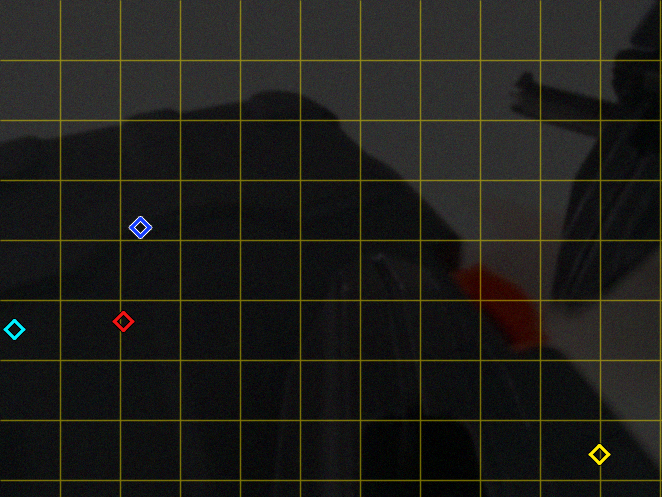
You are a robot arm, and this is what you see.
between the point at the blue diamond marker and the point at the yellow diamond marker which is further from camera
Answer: The point at the blue diamond marker
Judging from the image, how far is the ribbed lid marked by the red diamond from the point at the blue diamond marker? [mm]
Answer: 33 millimetres
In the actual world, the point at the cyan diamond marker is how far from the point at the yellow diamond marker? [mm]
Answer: 133 millimetres
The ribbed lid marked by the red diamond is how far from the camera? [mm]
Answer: 120 millimetres
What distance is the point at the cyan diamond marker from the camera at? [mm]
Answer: 119 millimetres
